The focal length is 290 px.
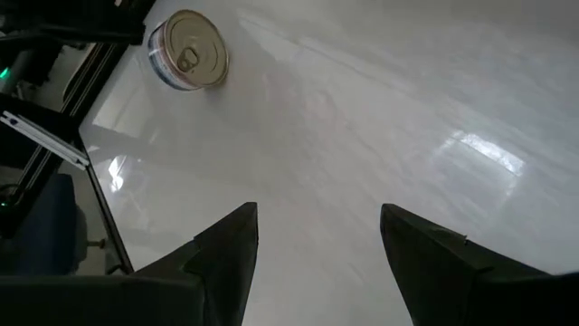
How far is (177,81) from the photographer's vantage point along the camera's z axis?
12.65 inches

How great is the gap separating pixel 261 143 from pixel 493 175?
205 mm

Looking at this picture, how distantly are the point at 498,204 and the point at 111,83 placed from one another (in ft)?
2.036

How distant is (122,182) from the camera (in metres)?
0.437

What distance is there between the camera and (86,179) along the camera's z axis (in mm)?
502

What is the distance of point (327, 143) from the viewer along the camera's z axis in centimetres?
26.5

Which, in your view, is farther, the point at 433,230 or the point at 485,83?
the point at 485,83

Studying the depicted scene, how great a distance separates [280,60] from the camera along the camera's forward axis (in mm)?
325

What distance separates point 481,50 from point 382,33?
84 mm

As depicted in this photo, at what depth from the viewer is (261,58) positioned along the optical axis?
343 millimetres

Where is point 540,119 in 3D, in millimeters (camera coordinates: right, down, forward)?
(159, -29, 187)

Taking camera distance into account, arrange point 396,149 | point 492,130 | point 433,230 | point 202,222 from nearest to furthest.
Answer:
point 433,230, point 492,130, point 396,149, point 202,222

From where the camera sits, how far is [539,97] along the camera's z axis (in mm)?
189

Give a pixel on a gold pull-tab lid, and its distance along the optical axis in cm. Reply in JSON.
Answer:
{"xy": [188, 50], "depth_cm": 32.3}

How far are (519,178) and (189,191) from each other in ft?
1.039

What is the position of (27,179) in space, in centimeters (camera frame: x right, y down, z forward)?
(-54.8, 3.2, 59.6)

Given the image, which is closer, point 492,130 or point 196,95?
point 492,130

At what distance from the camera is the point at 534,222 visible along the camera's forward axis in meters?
0.175
